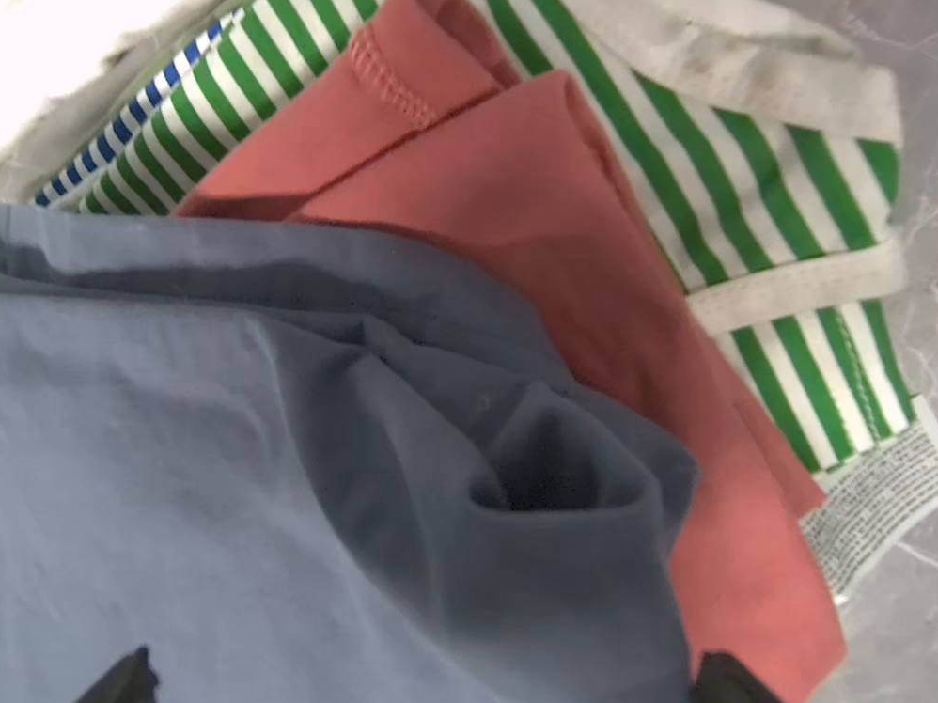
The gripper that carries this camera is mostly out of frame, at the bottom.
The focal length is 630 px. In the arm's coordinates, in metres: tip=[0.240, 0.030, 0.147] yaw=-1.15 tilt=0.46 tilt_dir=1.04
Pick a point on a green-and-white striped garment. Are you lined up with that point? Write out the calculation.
Green-and-white striped garment: pixel (746, 112)
Spot straight below the gripper: (509, 449)
Gap right in the picture ≈ 0.056 m
Gap up in the picture ≈ 0.091 m
Picture right, in the arm's axes = (cos(yaw), sin(yaw)) = (cos(-1.15), sin(-1.15)) = (0.408, -0.913)
Picture up, in the arm's axes = (-sin(yaw), cos(yaw)) = (0.913, 0.408)
Move = gap right × picture right + gap up × picture up = 0.056 × (0.408, -0.913) + 0.091 × (0.913, 0.408) = (0.106, -0.014) m
New position = tip + move = (0.240, 0.030) + (0.106, -0.014) = (0.346, 0.016) m
Distance to move = √(0.106² + (-0.014)²) = 0.107 m
Lined up (within 0.02 m)? 0.107 ≥ 0.02, so no
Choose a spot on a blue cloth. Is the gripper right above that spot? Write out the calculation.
Blue cloth: pixel (257, 448)
Spot straight below the gripper: (509, 449)
Gap right in the picture ≈ -0.042 m
Gap up in the picture ≈ 0.023 m
Picture right, in the arm's axes = (cos(yaw), sin(yaw)) = (cos(-1.15), sin(-1.15)) = (0.408, -0.913)
Picture up, in the arm's axes = (-sin(yaw), cos(yaw)) = (0.913, 0.408)
Move = gap right × picture right + gap up × picture up = -0.042 × (0.408, -0.913) + 0.023 × (0.913, 0.408) = (0.004, 0.048) m
New position = tip + move = (0.240, 0.030) + (0.004, 0.048) = (0.244, 0.078) m
Distance to move = √(0.004² + 0.048²) = 0.048 m
Lined up (within 0.02 m)? 0.048 ≥ 0.02, so no
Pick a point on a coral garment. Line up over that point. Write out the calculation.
Coral garment: pixel (464, 159)
Spot straight below the gripper: (509, 449)
Gap right in the picture ≈ 0.001 m
Gap up in the picture ≈ 0.080 m
Picture right, in the arm's axes = (cos(yaw), sin(yaw)) = (cos(-1.15), sin(-1.15)) = (0.408, -0.913)
Picture up, in the arm's axes = (-sin(yaw), cos(yaw)) = (0.913, 0.408)
Move = gap right × picture right + gap up × picture up = 0.001 × (0.408, -0.913) + 0.080 × (0.913, 0.408) = (0.073, 0.032) m
New position = tip + move = (0.240, 0.030) + (0.073, 0.032) = (0.313, 0.062) m
Distance to move = √(0.073² + 0.032²) = 0.080 m
Lined up to begin with (within 0.02 m)? 0.080 ≥ 0.02, so no
